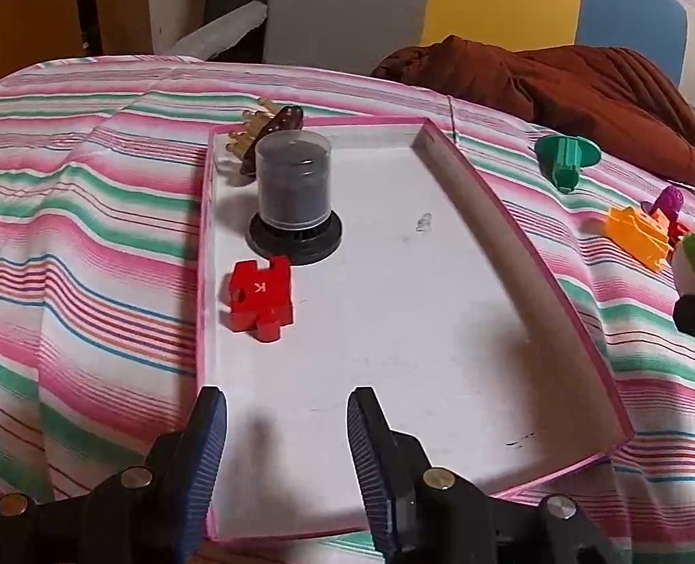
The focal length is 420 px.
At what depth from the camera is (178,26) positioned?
1.150 metres

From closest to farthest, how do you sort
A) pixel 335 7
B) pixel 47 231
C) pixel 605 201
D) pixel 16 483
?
pixel 16 483 → pixel 47 231 → pixel 605 201 → pixel 335 7

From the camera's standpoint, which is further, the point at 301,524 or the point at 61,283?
the point at 61,283

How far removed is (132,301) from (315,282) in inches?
4.17

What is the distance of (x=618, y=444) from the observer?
0.504ft

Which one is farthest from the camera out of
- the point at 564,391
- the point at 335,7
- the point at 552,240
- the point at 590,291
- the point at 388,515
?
the point at 335,7

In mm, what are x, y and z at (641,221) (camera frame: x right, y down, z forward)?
(264, -53, 305)

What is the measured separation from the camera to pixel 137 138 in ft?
1.096

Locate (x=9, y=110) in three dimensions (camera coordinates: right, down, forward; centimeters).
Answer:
(-42.9, -23.0, 38.2)

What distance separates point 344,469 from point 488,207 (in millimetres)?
193

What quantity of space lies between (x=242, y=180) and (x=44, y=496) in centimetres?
24.7

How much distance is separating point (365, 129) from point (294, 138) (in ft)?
0.443

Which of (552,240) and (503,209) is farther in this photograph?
(552,240)

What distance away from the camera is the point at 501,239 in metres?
0.261

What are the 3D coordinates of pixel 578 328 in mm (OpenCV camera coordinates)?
(122, 24, 196)

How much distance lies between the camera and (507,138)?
0.416 meters

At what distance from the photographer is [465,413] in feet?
0.624

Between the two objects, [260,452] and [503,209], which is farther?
[503,209]

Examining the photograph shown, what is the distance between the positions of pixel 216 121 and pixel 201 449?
35.5 centimetres

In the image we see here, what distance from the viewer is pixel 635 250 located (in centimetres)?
30.2

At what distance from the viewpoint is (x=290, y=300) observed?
0.699ft

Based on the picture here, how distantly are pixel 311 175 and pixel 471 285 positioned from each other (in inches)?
4.53

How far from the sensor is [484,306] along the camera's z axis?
23.8cm
